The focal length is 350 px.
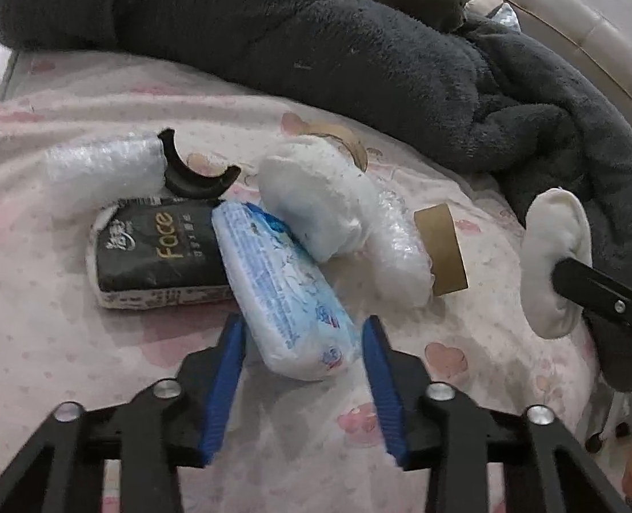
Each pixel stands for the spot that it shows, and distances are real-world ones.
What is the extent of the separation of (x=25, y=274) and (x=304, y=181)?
0.14m

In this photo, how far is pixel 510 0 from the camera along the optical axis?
127.8cm

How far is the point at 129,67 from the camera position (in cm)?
23.7

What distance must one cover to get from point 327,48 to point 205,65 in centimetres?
11.3

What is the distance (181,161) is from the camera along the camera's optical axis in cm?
18.1

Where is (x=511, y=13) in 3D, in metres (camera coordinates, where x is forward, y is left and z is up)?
(1.152, -0.925, 1.102)

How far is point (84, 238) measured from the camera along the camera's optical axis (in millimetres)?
142

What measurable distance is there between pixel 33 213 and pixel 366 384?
0.19 meters

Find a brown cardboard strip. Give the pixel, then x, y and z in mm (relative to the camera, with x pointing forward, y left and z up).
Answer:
[444,251], at (191, -73, 2)

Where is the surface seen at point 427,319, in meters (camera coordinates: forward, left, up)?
(0.192, -0.063, -0.037)

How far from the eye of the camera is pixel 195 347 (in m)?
0.14

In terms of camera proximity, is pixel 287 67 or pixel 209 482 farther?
pixel 287 67

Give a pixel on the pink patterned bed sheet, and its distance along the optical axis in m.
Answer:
[78, 371], 0.110 m

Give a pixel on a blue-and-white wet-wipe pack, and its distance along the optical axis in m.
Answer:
(284, 297), 0.119 m

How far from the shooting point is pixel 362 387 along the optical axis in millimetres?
148

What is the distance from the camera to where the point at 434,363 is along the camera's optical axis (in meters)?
0.17

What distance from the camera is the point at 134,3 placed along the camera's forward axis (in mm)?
214

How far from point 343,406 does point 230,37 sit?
0.968 ft

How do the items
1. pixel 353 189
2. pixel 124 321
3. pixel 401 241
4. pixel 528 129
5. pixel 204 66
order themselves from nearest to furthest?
pixel 124 321, pixel 353 189, pixel 401 241, pixel 204 66, pixel 528 129

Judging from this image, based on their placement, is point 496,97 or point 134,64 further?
point 496,97

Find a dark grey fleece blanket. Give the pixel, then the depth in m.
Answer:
(278, 28), 0.259 m
